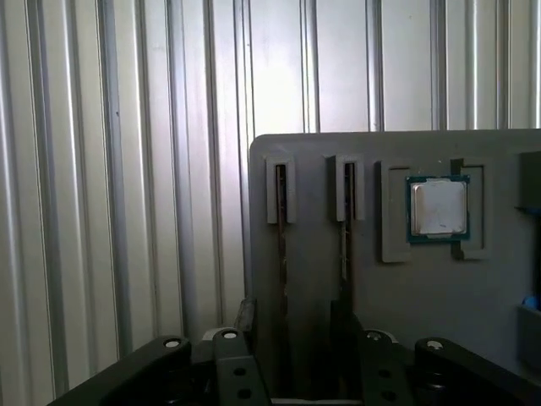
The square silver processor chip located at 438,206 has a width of 3.2 centimeters.
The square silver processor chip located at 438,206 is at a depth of 18.4 centimeters.
